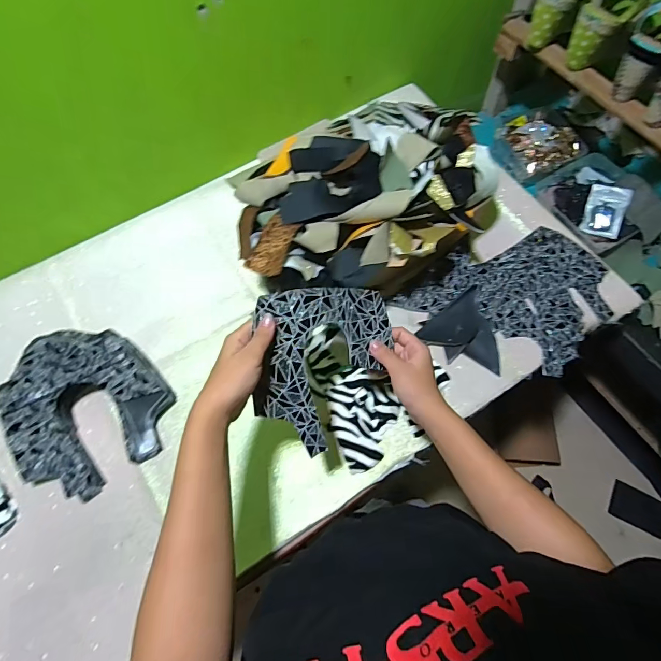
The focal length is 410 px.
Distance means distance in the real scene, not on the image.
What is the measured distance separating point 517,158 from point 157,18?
2.306 ft

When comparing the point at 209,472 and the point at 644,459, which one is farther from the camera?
the point at 644,459

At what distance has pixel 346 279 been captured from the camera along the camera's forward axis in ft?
1.694

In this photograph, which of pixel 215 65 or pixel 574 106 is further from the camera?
pixel 574 106

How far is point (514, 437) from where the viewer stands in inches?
49.15

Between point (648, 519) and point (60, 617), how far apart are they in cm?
143.8

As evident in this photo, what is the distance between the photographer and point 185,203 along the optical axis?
0.769 m

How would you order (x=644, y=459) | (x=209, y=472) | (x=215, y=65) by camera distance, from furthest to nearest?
1. (x=644, y=459)
2. (x=215, y=65)
3. (x=209, y=472)

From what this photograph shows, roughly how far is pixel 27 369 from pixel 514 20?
980mm

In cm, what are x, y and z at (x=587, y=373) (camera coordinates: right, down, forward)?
(72.7, 11.9, 110.2)

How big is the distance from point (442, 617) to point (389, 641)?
29mm

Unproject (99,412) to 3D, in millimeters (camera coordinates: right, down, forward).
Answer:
(-324, 114, 608)

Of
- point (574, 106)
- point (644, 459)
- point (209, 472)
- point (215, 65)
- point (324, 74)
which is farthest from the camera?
point (644, 459)

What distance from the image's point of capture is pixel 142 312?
2.338 feet

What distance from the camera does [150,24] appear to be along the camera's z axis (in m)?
0.534

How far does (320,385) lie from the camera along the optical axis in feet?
1.969

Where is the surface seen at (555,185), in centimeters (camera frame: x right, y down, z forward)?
(47.6, -30.8, 81.6)

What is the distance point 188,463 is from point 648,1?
2.883 feet

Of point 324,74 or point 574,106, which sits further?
point 574,106

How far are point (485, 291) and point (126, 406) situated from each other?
22.11 inches

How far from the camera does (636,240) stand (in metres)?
0.734

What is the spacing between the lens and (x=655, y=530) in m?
1.161

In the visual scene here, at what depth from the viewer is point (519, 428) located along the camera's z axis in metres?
1.248
